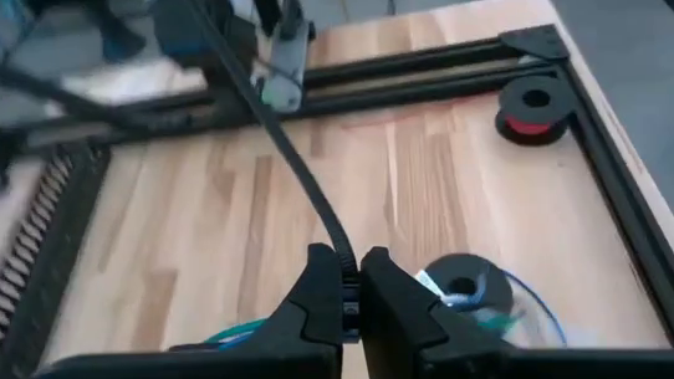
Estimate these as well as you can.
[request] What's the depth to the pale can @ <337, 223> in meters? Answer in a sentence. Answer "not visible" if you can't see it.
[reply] not visible
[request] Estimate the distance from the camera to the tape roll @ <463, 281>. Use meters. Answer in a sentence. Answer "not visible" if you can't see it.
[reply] The tape roll @ <463, 281> sits about 0.298 m away.
